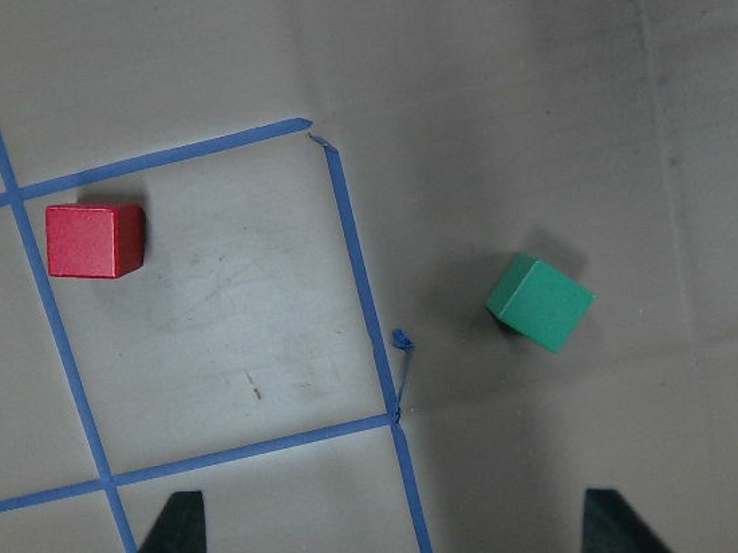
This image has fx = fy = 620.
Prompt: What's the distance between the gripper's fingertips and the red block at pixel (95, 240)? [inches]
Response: Approximately 13.0 in.

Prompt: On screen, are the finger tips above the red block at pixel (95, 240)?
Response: No.

